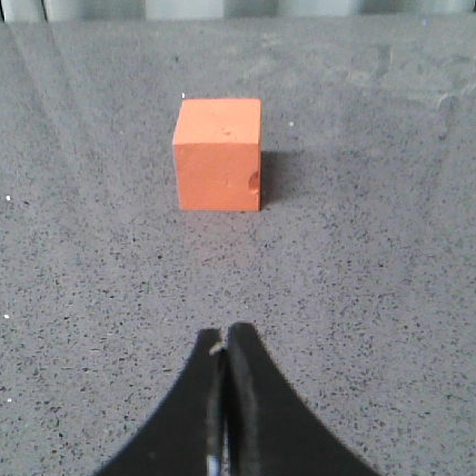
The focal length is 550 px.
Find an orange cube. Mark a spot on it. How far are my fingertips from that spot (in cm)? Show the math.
Where the fingertips would meet: pixel (238, 368), depth ≈ 11.7 cm
Orange cube: pixel (218, 168), depth ≈ 38.3 cm
Ahead = object depth - fingertip depth = 38.3 - 11.7 = 26.6 cm
Right of the fingertips ≈ -0.7 cm
Down from the fingertips ≈ -6.7 cm
Distance = sqrt(ahead^2 + right^2 + down^2) = sqrt(26.6^2 + (-0.7)^2 + (-6.7)^2) = 27.4 cm
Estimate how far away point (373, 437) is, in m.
0.275
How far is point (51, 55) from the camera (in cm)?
61.8
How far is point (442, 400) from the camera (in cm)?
28.8
